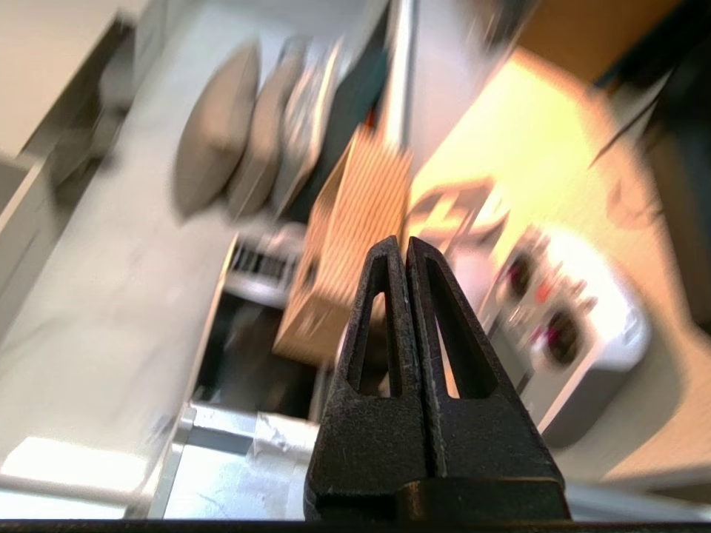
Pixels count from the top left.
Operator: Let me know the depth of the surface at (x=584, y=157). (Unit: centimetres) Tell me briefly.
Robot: Close to 52.0 cm.
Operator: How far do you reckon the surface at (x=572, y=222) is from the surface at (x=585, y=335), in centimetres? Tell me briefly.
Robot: About 19.0 cm, straight-line.
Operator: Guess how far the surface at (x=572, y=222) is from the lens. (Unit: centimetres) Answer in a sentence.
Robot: It's roughly 50.8 cm from the lens.
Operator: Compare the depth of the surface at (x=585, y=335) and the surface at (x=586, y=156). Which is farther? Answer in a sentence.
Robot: The more distant is the surface at (x=586, y=156).
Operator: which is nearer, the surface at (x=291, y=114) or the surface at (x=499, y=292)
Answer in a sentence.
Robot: The surface at (x=499, y=292) is nearer.
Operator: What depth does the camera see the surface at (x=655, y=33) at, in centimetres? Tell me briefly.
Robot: Close to 42.4 cm.
